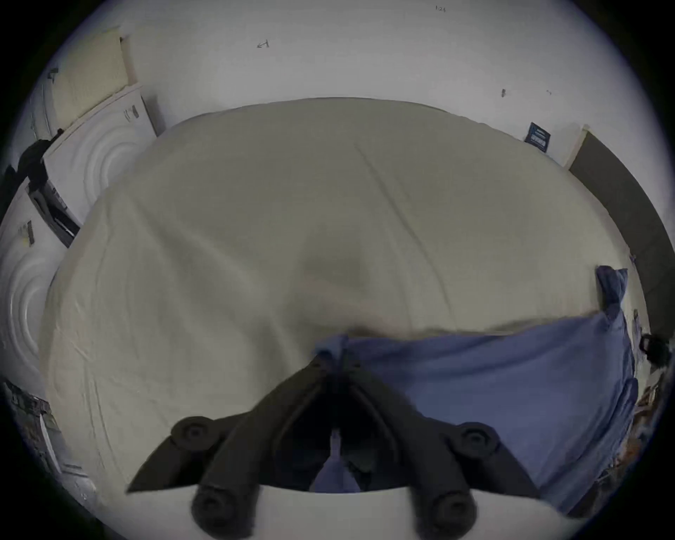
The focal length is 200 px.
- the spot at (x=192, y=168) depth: 25.1 cm
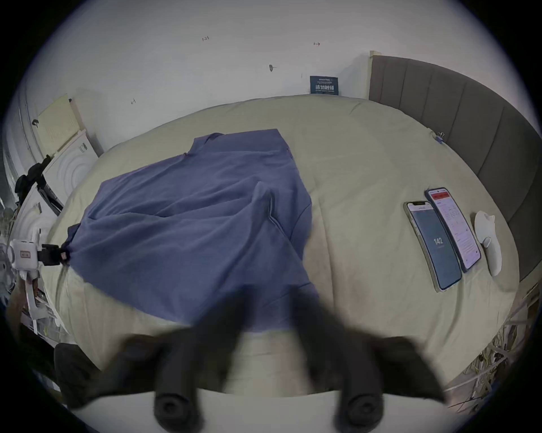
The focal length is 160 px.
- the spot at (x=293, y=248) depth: 19.5 cm
